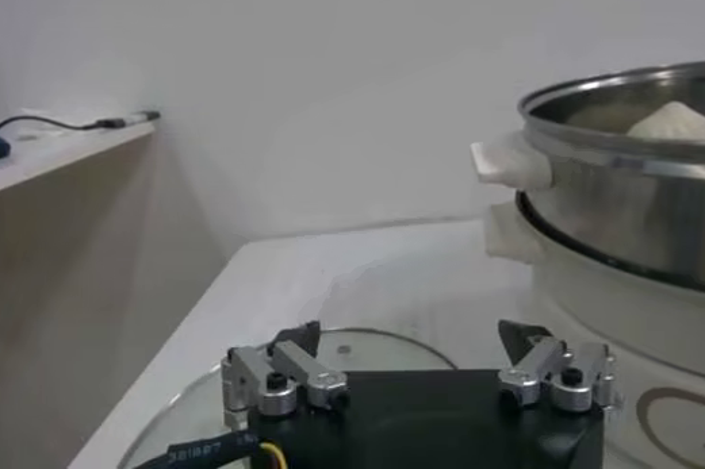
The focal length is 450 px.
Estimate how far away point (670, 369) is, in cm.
24.7
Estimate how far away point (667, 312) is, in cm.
23.2
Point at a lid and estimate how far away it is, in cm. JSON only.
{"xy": [357, 349], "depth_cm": 42.8}
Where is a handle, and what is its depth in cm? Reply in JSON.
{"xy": [510, 164], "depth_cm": 28.2}
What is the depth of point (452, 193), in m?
0.682
